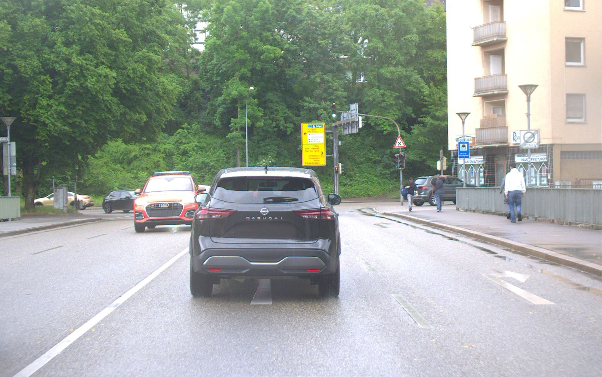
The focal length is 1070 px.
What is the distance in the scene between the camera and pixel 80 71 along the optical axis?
53.1 meters

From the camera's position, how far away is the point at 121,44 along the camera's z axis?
186 feet

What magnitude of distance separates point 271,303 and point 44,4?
4392 cm

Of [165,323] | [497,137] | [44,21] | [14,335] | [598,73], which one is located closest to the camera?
[14,335]

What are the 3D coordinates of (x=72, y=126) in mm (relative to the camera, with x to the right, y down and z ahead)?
(-11137, -2836, 52891)

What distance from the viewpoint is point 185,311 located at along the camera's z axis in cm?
1178

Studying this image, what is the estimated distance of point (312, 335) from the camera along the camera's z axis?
10.2m

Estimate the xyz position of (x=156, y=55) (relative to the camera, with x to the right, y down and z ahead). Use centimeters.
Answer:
(-735, -664, 5564)

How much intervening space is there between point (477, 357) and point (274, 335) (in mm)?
2122

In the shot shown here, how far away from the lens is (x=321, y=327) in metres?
10.8

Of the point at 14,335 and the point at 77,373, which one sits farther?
the point at 14,335

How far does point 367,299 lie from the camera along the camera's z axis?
1286 cm

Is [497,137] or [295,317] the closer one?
[295,317]

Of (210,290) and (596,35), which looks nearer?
(210,290)

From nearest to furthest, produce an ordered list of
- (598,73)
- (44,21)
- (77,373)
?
(77,373) < (44,21) < (598,73)

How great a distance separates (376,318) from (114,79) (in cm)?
4367

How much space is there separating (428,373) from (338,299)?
4264 mm

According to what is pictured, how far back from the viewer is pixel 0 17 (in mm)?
55225

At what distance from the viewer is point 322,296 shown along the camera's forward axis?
13.4 metres

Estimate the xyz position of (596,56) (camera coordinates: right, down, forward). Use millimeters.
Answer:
(15362, -6579, 55410)

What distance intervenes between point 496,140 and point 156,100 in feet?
62.0

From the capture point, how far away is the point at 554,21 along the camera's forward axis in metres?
55.2

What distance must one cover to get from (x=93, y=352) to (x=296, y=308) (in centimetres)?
344
